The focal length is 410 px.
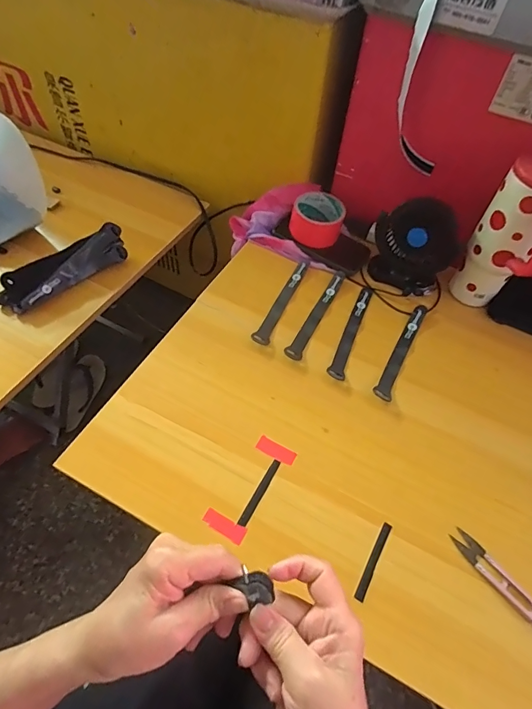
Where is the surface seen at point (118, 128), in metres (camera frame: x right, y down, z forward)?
(-0.322, -0.494, 0.888)

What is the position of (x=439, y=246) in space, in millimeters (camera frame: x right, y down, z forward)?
(268, -166, 627)

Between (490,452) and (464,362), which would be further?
(464,362)

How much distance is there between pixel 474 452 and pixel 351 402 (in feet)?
0.53

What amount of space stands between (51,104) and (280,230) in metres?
0.68

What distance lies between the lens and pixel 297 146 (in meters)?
0.88

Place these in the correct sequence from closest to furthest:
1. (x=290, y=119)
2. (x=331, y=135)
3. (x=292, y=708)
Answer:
(x=292, y=708) → (x=331, y=135) → (x=290, y=119)

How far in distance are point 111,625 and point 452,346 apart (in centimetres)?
53.5

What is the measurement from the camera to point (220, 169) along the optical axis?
36.26 inches

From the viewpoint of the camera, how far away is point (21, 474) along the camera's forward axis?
3.324ft

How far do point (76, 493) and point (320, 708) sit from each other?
0.90 meters

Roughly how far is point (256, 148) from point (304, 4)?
36.4 cm

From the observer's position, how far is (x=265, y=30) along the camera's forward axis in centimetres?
76.2

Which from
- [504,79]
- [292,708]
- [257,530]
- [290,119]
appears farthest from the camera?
[290,119]

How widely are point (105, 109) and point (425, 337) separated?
0.81 m

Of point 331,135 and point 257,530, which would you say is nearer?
point 257,530

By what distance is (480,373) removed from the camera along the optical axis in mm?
563

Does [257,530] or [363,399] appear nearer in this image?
[257,530]

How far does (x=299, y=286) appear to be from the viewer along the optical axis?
657 millimetres

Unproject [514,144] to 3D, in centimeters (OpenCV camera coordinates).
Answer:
(33.6, -28.5, 54.9)

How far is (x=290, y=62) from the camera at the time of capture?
798mm

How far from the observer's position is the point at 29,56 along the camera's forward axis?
0.86 meters

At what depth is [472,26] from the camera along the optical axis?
47.3cm
